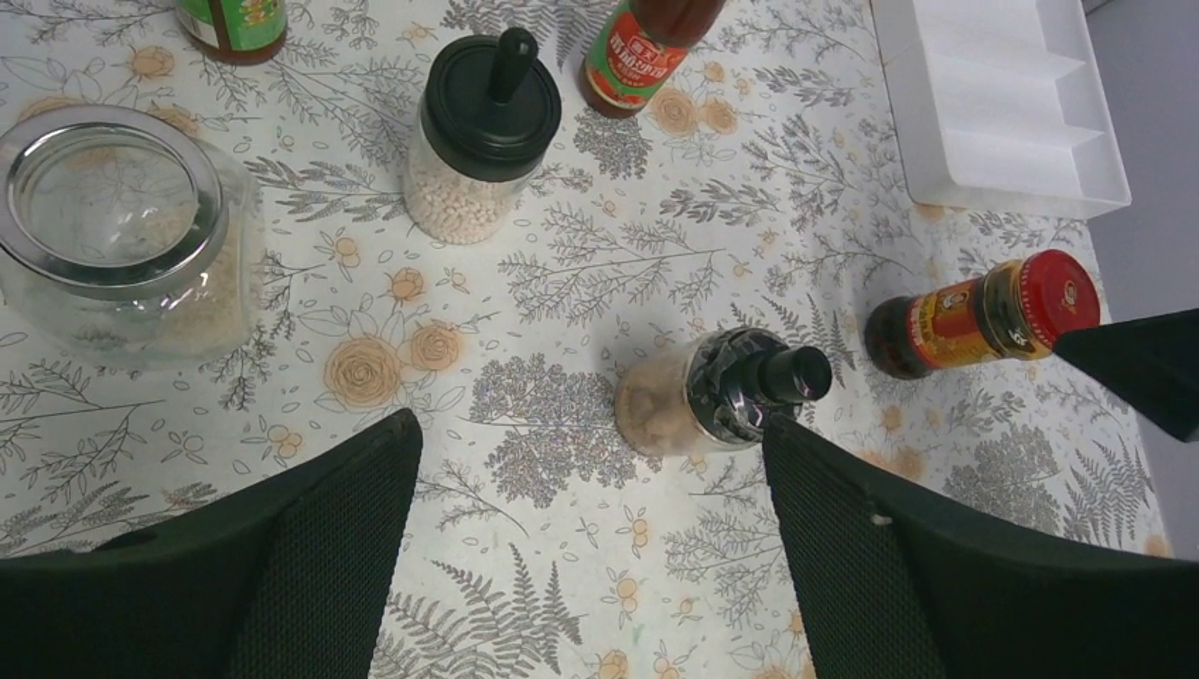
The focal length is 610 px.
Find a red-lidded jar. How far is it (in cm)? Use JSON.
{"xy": [997, 317], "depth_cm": 38.0}
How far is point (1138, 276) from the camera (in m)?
0.66
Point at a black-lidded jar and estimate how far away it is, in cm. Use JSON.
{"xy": [488, 116], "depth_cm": 26.8}
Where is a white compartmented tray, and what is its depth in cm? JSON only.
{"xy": [1006, 133], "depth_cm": 61.3}
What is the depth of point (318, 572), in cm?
9.4
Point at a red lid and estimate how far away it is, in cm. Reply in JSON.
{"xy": [1059, 297], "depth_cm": 36.5}
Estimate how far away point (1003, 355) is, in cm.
39.8
